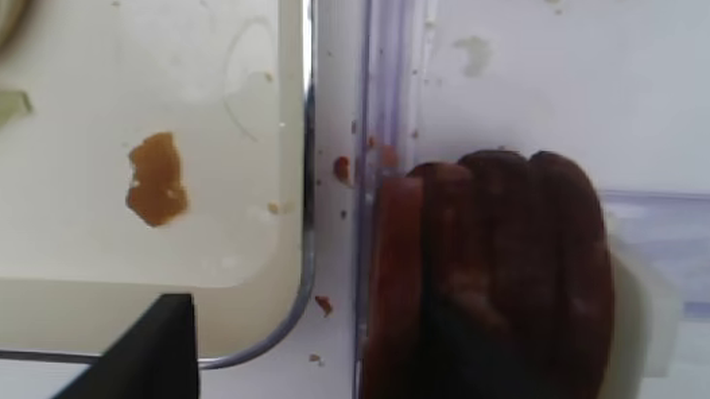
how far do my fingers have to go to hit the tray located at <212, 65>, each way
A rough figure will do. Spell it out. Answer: Left by twenty-four millimetres / up by thirty millimetres / forward by sixty-two millimetres.
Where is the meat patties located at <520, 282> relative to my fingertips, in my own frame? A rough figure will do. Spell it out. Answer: Right by forty millimetres / up by three millimetres / forward by one millimetre.
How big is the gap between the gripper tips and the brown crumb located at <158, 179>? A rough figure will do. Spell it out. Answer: Seventy-two millimetres.
